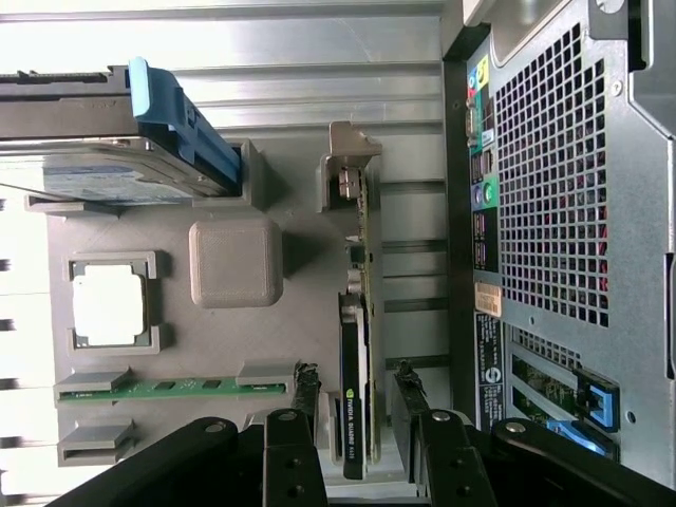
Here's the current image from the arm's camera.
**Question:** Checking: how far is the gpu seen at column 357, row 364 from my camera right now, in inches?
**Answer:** 7.9 inches

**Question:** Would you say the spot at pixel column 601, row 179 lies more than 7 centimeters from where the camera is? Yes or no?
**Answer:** yes

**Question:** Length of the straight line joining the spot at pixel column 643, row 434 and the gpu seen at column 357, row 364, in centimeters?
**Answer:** 11.3 centimeters

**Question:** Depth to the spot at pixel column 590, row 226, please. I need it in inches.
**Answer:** 5.9 inches

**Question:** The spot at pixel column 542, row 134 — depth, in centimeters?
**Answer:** 17.9 centimeters

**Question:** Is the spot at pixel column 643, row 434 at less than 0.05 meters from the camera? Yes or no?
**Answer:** no

